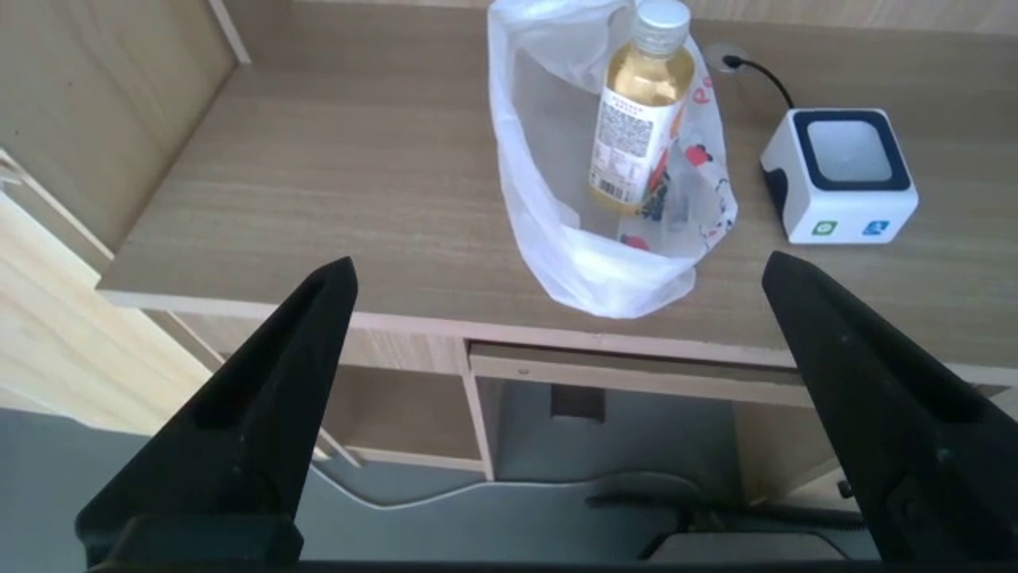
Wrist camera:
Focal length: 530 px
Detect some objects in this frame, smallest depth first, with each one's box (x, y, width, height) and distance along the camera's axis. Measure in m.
1. clear juice bottle: [589, 0, 106, 215], 0.390 m
2. white plastic bag: [488, 0, 248, 318], 0.571 m

